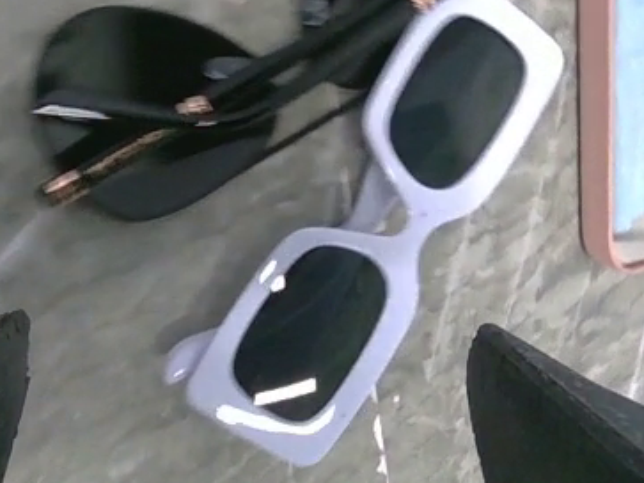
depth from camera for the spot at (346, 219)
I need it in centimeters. About 23.6 cm
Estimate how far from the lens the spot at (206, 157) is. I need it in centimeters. About 20.2 cm
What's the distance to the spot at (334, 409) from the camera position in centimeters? About 21.3 cm
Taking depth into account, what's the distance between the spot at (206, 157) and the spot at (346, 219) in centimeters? About 5.3 cm
